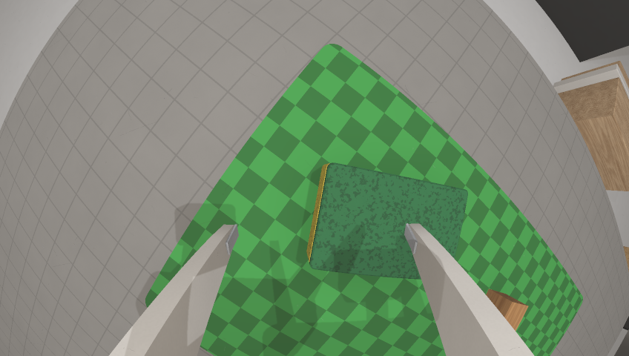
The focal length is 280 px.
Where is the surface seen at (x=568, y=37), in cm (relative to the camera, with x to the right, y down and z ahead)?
(180.1, -99.7, 117.9)

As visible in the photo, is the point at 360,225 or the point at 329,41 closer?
the point at 360,225

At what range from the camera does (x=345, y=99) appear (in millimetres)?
206

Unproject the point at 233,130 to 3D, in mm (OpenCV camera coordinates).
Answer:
(-61, -35, 199)

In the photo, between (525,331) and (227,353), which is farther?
(525,331)

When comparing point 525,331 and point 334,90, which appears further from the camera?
point 525,331

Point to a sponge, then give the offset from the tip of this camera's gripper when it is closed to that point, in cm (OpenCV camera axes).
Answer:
(377, 219), offset (3.8, 0.3, 4.8)

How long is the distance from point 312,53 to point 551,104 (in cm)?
28.1

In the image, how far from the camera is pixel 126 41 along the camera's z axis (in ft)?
0.613

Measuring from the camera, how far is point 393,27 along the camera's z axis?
210 millimetres

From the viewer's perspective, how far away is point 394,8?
0.690 ft

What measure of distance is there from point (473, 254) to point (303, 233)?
0.522 ft

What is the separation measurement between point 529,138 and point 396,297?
21.4 cm

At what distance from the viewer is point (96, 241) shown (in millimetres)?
188

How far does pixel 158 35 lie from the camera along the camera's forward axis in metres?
0.190

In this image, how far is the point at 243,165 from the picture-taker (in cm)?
19.9

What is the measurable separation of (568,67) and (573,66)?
98 millimetres

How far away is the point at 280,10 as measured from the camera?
201 mm
